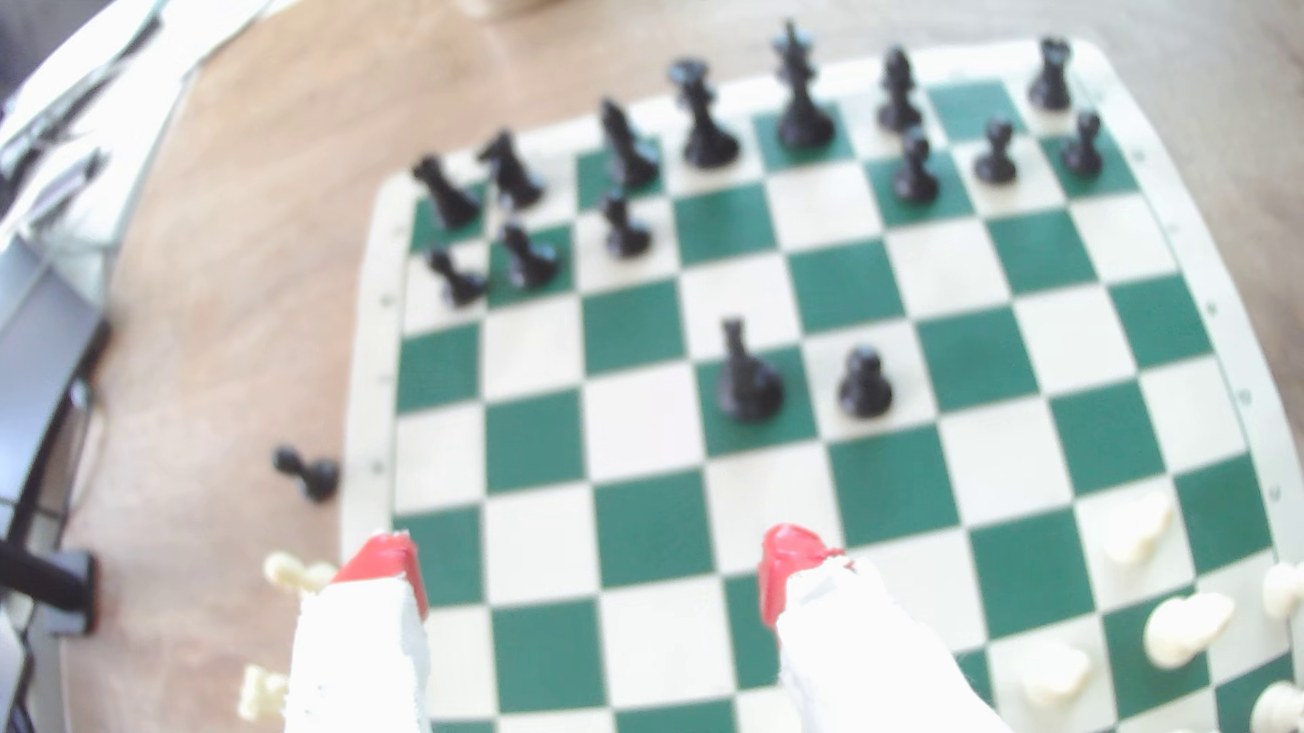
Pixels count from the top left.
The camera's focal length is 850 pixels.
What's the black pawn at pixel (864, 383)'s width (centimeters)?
1.5 centimeters
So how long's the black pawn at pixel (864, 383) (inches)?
0.8 inches
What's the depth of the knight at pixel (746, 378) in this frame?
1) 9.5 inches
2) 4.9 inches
1) 9.5 inches
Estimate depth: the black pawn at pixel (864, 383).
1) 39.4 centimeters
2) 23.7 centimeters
2) 23.7 centimeters
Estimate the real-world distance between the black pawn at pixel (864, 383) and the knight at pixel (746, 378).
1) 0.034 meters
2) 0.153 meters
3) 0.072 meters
1) 0.034 meters
